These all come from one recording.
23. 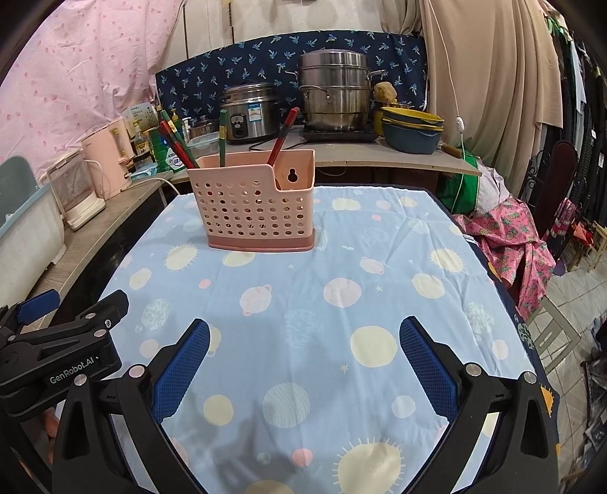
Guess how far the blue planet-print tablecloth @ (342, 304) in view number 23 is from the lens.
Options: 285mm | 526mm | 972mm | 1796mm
285mm

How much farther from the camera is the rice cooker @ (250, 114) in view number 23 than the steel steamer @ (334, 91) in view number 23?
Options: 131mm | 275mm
131mm

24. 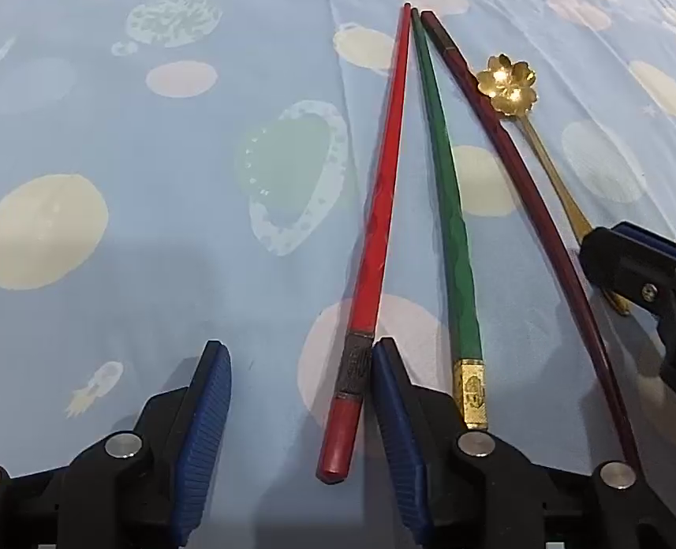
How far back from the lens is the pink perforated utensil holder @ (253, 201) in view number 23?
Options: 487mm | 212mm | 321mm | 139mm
321mm

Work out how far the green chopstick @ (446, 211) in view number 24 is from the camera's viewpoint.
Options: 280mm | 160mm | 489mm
160mm

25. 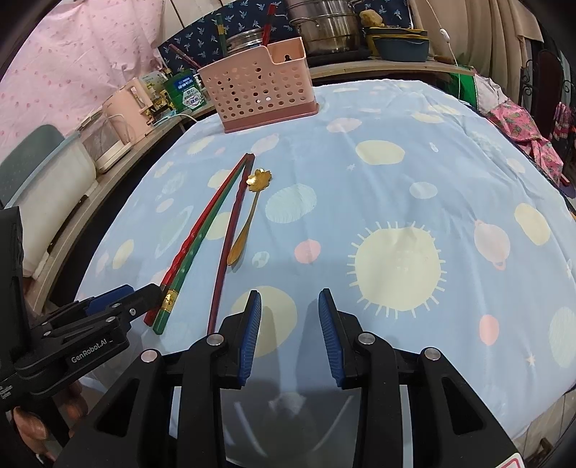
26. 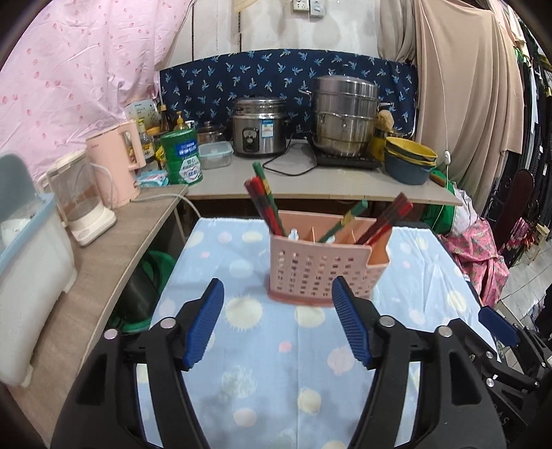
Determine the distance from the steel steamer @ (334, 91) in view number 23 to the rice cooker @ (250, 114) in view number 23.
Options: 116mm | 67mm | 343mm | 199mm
343mm

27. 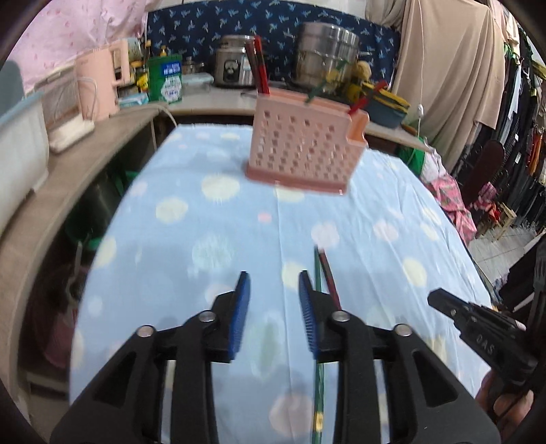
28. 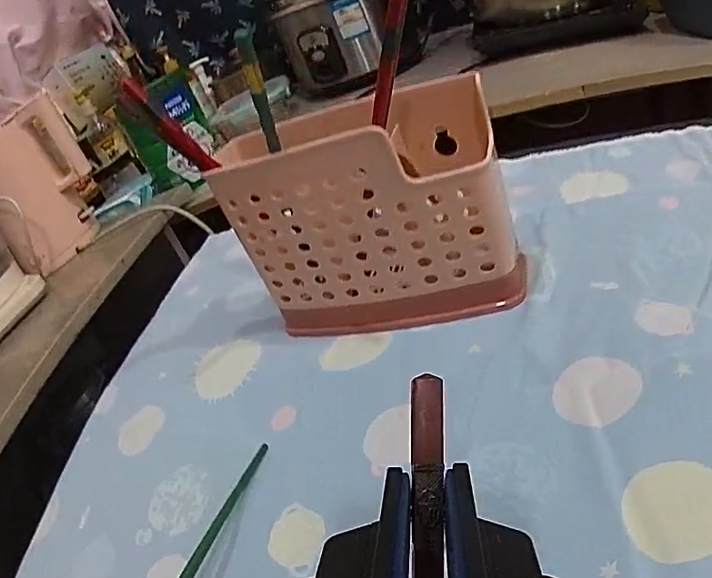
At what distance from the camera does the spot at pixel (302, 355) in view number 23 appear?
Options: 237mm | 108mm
237mm

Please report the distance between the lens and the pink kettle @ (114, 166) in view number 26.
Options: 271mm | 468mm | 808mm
468mm

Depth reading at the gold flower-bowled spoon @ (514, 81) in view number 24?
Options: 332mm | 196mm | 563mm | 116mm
196mm

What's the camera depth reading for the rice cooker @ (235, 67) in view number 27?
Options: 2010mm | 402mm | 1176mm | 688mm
688mm

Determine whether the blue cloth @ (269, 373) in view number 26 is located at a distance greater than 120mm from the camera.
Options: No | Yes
Yes

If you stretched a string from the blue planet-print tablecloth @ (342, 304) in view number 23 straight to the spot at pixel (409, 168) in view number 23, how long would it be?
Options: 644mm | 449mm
644mm

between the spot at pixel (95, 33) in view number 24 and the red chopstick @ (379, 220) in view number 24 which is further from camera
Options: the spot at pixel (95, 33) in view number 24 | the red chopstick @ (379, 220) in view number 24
the spot at pixel (95, 33) in view number 24

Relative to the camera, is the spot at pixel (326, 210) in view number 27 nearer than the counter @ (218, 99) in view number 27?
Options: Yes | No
Yes

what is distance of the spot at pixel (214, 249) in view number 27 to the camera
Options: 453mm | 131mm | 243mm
243mm

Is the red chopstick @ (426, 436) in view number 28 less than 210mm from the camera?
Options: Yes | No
Yes

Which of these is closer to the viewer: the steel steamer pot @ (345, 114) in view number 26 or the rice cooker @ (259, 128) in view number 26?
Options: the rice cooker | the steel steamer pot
the steel steamer pot

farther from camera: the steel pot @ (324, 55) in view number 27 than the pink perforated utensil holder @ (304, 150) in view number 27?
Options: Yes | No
Yes

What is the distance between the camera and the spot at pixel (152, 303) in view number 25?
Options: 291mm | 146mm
146mm

